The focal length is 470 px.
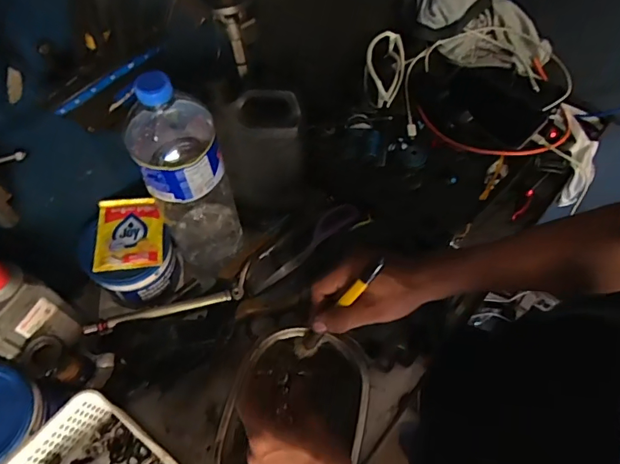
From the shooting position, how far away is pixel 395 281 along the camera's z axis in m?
0.47

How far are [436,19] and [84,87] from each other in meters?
0.53

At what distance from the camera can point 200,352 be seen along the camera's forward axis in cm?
57.6

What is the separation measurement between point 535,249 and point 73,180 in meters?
0.50

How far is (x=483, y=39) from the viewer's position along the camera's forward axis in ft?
2.42

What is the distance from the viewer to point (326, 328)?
0.48 metres

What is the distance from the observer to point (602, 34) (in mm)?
674

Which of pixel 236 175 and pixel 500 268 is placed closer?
pixel 500 268

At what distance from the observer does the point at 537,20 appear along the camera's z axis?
0.73m

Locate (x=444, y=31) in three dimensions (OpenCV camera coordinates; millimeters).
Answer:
(207, -310, 728)

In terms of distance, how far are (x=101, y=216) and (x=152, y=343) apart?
16.9 centimetres

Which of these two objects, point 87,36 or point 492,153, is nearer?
point 87,36

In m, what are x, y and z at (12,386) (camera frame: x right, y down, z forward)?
(-0.308, 0.160, 0.487)

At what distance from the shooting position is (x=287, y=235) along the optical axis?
0.66 metres

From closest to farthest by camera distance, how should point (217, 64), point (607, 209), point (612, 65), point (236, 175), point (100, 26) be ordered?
point (100, 26) → point (607, 209) → point (217, 64) → point (236, 175) → point (612, 65)

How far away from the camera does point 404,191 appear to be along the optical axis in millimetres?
650

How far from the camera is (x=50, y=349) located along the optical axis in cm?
51.1

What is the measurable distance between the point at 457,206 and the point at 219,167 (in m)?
0.32

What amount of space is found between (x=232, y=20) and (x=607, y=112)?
56.8cm

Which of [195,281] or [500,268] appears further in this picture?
[195,281]

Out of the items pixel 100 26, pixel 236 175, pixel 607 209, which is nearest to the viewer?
pixel 100 26

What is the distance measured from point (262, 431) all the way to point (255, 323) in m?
0.22

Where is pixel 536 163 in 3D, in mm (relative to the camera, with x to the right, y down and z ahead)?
(331, -100, 691)
